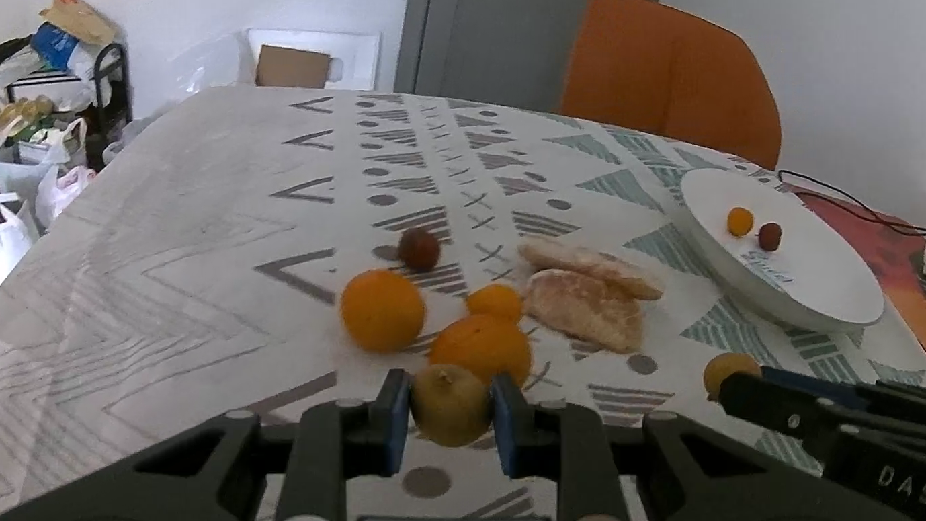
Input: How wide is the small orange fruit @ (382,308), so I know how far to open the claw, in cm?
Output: roughly 3.7 centimetres
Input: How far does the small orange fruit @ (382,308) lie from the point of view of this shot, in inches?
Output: roughly 8.5 inches
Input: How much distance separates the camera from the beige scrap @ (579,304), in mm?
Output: roughly 265 millimetres
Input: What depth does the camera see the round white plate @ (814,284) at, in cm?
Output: roughly 35.0 centimetres
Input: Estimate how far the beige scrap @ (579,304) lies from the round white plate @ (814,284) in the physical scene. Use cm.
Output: roughly 25.7 centimetres
